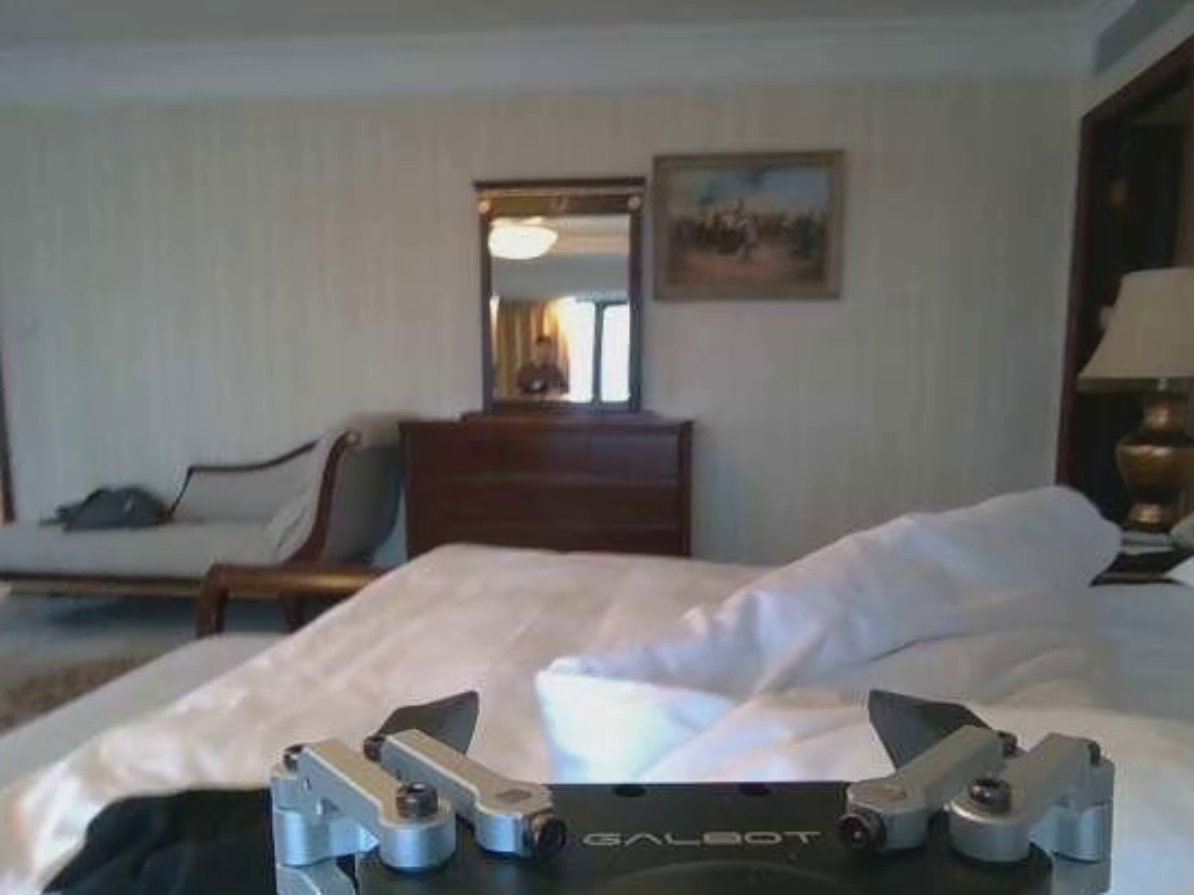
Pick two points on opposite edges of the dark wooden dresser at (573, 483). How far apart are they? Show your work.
True size: about 106.7 cm
Endpoints: (408, 485), (689, 483)
Size in pixels = sqrt((689 - 408)^2 + (485 - 483)^2) = 281 px
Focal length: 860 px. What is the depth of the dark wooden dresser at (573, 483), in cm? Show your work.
Depth = focal length * true size / size in pixels = 860 * 106.7 / 281 = 326.6 cm
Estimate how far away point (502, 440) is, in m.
3.223
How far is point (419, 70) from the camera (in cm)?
347.4
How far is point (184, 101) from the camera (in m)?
3.566
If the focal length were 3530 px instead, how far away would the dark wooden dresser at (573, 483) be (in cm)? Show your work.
Depth = focal length * true size / size in pixels = 3530 * 106.7 / 281 = 1340.4 cm
